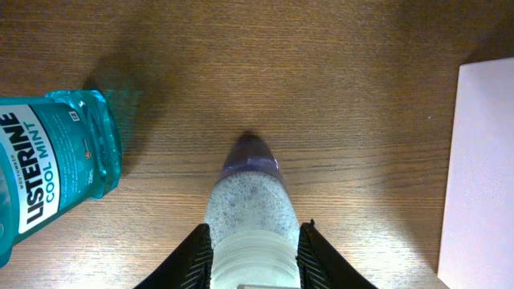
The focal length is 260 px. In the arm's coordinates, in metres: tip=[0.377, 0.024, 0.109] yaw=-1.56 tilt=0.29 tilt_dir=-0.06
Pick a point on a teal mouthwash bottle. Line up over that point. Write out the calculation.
Teal mouthwash bottle: at (59, 136)
Spot straight below the gripper: (254, 208)
Gap right in the picture: about -0.106 m
Gap up in the picture: about 0.030 m
Picture right, in the arm's axes = (cos(yaw), sin(yaw)) = (cos(-1.56), sin(-1.56)) = (0.011, -1.000)
Picture up, in the arm's axes = (-sin(yaw), cos(yaw)) = (1.000, 0.011)
Move = gap right * picture right + gap up * picture up = -0.106 * (0.011, -1.000) + 0.030 * (1.000, 0.011) = (0.029, 0.106) m
Target = tip + move = (0.377, 0.024) + (0.029, 0.106) = (0.406, 0.130) m
Length of the move = sqrt(0.029^2 + 0.106^2) = 0.110 m
Lined up before the move (within 0.02 m)? 0.110 >= 0.02, so no
